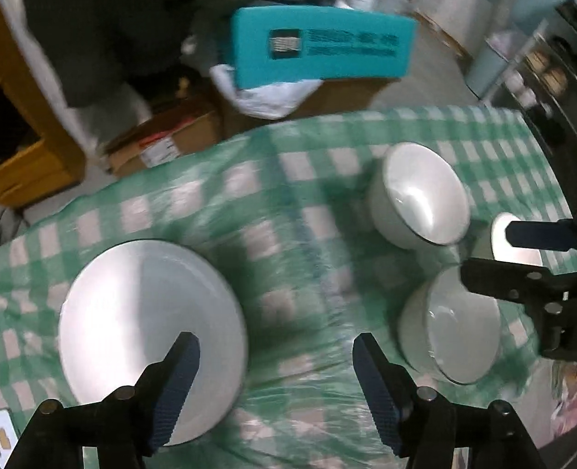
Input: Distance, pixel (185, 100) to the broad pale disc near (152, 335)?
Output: Around 0.582 m.
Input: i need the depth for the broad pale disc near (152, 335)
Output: Around 0.213 m.
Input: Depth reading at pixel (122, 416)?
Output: Around 0.054 m.
